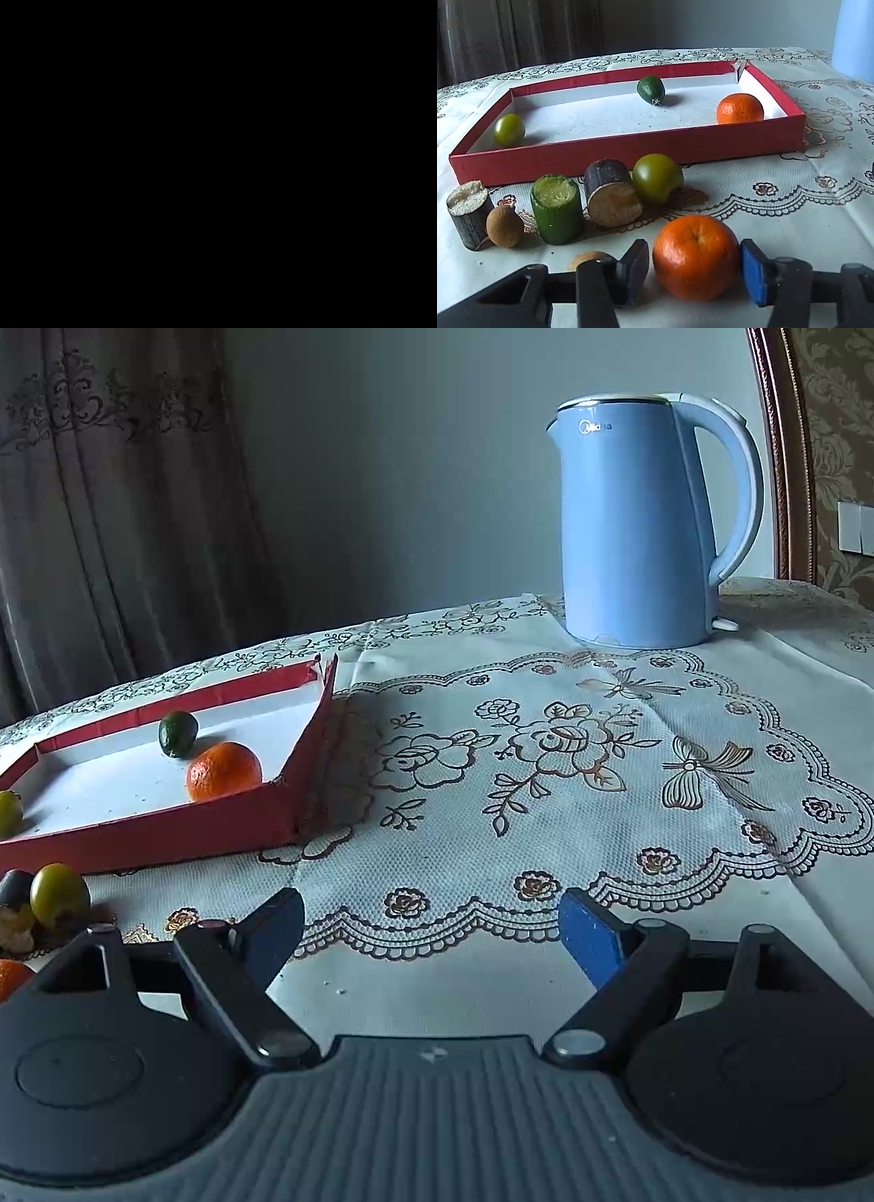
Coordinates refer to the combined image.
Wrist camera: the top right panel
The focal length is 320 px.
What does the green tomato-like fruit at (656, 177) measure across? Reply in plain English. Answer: That'd be about 1.2in.
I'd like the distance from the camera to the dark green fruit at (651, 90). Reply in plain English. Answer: It's 13.6in away.
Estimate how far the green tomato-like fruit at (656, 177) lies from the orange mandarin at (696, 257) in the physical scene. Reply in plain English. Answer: ~3.1in
